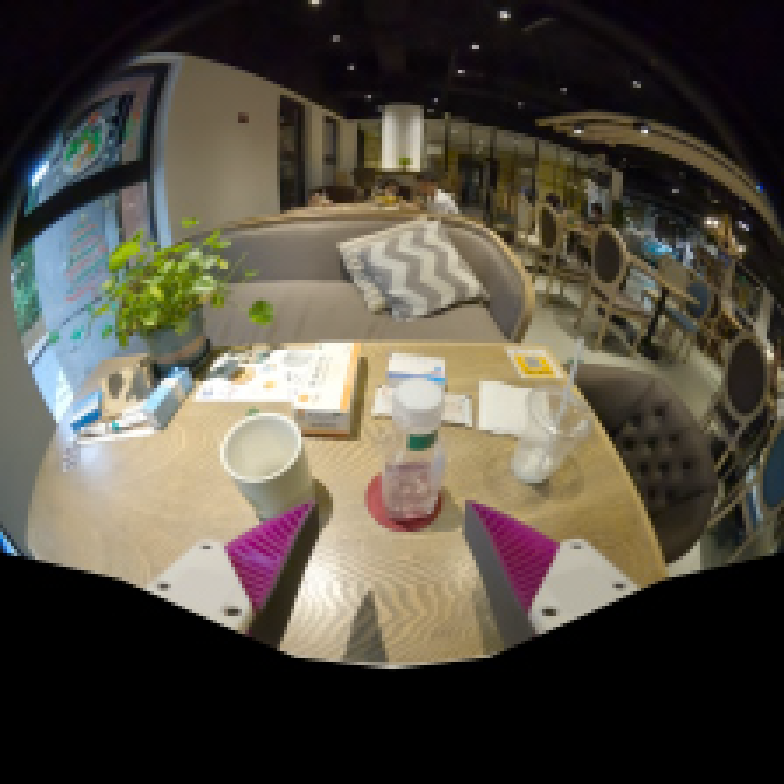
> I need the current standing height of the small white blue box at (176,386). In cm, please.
Roughly 4.0cm.
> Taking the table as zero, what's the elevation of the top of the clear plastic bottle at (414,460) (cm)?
Roughly 16.6cm.
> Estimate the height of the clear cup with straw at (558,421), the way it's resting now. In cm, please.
Roughly 11.1cm.
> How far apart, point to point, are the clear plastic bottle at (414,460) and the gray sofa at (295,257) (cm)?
Roughly 133.3cm.
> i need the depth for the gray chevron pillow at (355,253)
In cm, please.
Roughly 121.5cm.
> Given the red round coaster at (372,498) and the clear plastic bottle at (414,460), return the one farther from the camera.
The red round coaster.
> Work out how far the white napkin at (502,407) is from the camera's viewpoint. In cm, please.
Roughly 46.2cm.
